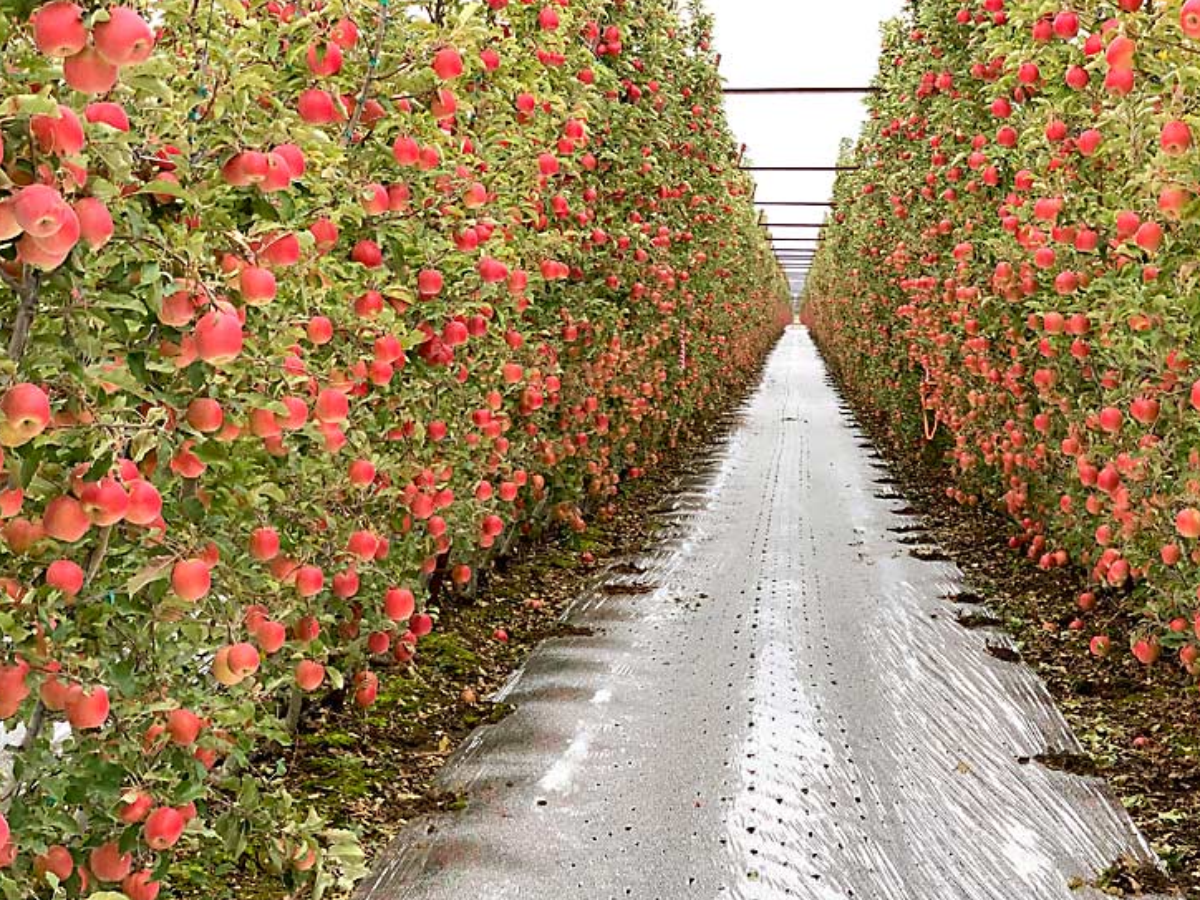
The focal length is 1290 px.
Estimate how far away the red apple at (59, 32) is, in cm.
185.5
